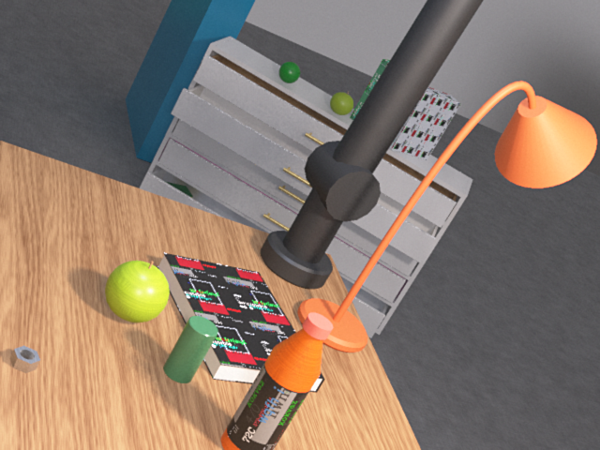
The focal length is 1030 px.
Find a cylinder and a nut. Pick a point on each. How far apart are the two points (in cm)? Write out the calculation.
Cylinder: at (190, 350), depth ≈ 118.4 cm
Nut: at (24, 359), depth ≈ 107.8 cm
Offset across the image ≈ 16.3 cm
Depth offset = 118.4 − 107.8 = 10.6 cm
Distance = √(offset across the image² + depth offset²) = √(16.3² + 10.6²) = 19.4 cm
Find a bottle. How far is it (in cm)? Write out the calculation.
Location: (278, 389)
Edges: (258, 373), (303, 400)
Size in pixels = √((303 − 258)² + (400 − 373)²) = 52 px
Actual size ≈ 5.6 cm
Depth = focal length × actual size / size in pixels = 1030 × 5.6 / 52 = 110.9 cm
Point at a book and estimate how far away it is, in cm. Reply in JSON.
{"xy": [232, 313], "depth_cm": 135.6}
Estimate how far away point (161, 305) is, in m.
1.246
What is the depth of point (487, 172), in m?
5.696
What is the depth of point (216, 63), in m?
3.078
